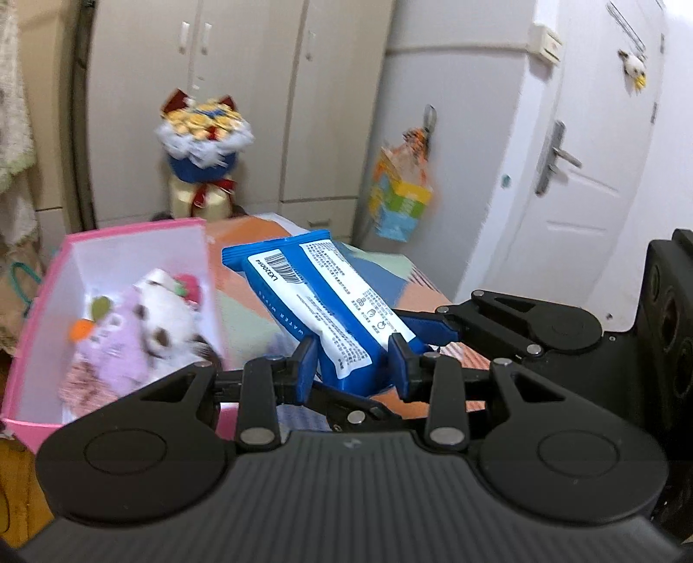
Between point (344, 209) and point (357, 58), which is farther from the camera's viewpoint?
point (344, 209)

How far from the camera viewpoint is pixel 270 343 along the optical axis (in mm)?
396

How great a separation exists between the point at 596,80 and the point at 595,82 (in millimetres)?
11

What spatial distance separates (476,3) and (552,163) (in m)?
0.530

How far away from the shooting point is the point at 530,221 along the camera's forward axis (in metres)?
0.857

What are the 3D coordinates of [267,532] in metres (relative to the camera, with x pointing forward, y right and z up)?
(0.036, -0.013, -0.040)

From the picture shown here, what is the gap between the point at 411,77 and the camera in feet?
3.289

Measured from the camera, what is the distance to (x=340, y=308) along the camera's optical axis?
175mm

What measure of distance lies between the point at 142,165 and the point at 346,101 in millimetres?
767

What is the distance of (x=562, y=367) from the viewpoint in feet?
0.395

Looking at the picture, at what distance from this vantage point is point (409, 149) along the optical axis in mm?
981

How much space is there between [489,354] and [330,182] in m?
1.193

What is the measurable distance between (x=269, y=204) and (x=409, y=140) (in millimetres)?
576

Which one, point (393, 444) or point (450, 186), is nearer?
point (393, 444)

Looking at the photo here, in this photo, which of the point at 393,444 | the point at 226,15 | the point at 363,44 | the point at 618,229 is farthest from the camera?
the point at 618,229

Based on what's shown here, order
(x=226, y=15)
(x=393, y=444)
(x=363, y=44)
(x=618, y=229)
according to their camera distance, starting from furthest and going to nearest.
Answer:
1. (x=618, y=229)
2. (x=363, y=44)
3. (x=226, y=15)
4. (x=393, y=444)

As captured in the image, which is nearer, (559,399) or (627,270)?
(559,399)

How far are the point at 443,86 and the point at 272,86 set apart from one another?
564mm

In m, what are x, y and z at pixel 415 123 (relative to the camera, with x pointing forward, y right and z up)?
(1.015, 0.223, 0.493)

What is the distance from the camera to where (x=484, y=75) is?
70.9 centimetres

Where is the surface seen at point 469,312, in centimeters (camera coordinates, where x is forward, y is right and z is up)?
(18.1, 7.0, -2.6)

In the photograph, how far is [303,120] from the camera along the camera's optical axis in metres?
1.075

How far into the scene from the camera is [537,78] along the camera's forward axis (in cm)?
60.4
